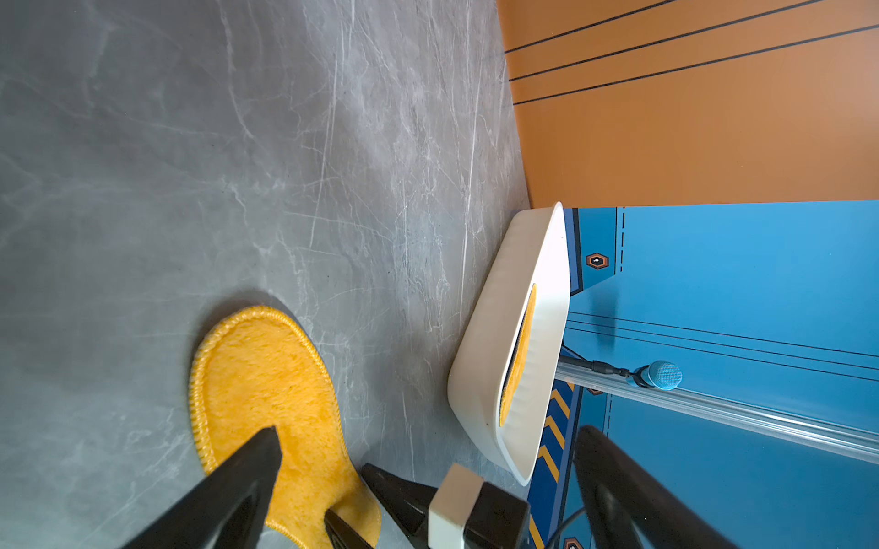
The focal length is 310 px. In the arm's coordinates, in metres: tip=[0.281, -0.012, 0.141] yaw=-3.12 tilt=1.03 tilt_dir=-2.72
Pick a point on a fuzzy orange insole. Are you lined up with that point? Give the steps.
Fuzzy orange insole: pixel (261, 382)
Going straight down, the gripper lands at: (233, 357)
Offset right in the image ≈ 0.014 m
Offset up in the image ≈ -0.018 m
Image right, in the arm's axes = (cos(yaw), sin(yaw)) = (cos(-3.12), sin(-3.12)) = (-1.000, -0.022)
Image up, in the arm's axes = (-sin(yaw), cos(yaw)) = (0.022, -1.000)
Move = offset right × image right + offset up × image up = 0.014 × (-1.000, -0.022) + (-0.018) × (0.022, -1.000) = (-0.014, 0.018) m
Target = tip + move = (0.281, -0.012) + (-0.014, 0.018) = (0.267, 0.006) m
Length of the move = √((-0.014)² + 0.018²) = 0.023 m
Lined up (within 0.02 m)? 0.023 ≥ 0.02, so no
